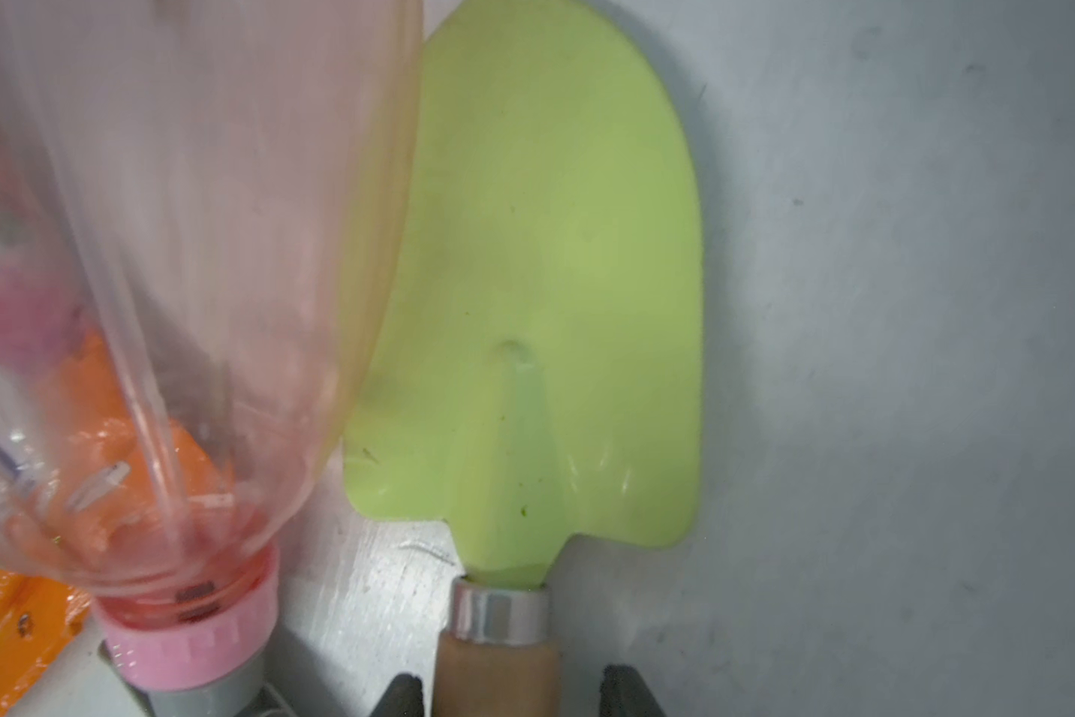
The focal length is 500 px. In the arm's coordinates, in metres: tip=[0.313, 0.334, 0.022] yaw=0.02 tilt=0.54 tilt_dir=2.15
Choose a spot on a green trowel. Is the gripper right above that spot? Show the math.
Green trowel: pixel (542, 243)
Where the gripper would land: (476, 684)
Offset right in the picture ≈ 0.012 m
Offset up in the picture ≈ 0.077 m
Picture right, in the arm's axes = (cos(yaw), sin(yaw)) = (cos(0.02), sin(0.02)) = (1.000, 0.020)
Picture up, in the arm's axes = (-sin(yaw), cos(yaw)) = (-0.020, 1.000)
Move = offset right · picture right + offset up · picture up = 0.012 · (1.000, 0.020) + 0.077 · (-0.020, 1.000) = (0.010, 0.077) m
Goal = tip + move = (0.313, 0.334) + (0.010, 0.077) = (0.323, 0.411) m
Length of the move = √(0.010² + 0.077²) = 0.078 m
Lined up (within 0.02 m)? 0.078 ≥ 0.02, so no
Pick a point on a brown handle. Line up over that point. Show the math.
Brown handle: pixel (495, 710)
Where the gripper would land: (476, 684)
Offset right in the picture ≈ 0.006 m
Offset up in the picture ≈ 0.001 m
Picture right, in the arm's axes = (cos(yaw), sin(yaw)) = (cos(0.02), sin(0.02)) = (1.000, 0.020)
Picture up, in the arm's axes = (-sin(yaw), cos(yaw)) = (-0.020, 1.000)
Move = offset right · picture right + offset up · picture up = 0.006 · (1.000, 0.020) + 0.001 · (-0.020, 1.000) = (0.006, 0.001) m
Goal = tip + move = (0.313, 0.334) + (0.006, 0.001) = (0.319, 0.335) m
Length of the move = √(0.006² + 0.001²) = 0.006 m
Lined up already (within 0.02 m)? 0.006 < 0.02, so yes
